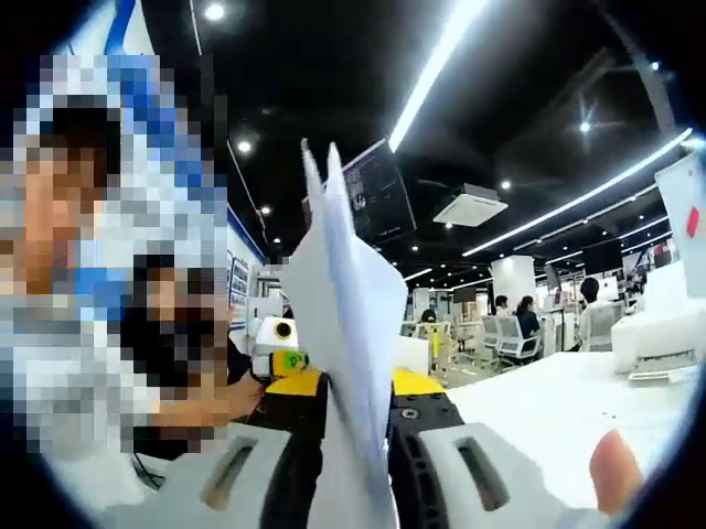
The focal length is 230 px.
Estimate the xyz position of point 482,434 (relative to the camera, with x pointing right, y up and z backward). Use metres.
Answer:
(0.042, -0.055, -0.052)

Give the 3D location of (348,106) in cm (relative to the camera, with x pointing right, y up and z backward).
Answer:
(-5.2, 148.5, -176.0)

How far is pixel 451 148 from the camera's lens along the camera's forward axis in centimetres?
203.8

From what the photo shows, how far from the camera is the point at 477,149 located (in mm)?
1998

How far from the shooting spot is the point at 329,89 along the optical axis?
1.59 m

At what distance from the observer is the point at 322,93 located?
1.62m

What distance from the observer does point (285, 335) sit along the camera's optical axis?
31.0 cm

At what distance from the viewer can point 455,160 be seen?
7.219ft

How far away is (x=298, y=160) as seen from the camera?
247.6 centimetres

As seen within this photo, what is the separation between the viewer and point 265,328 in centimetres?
31.1

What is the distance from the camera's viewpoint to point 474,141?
190.1cm
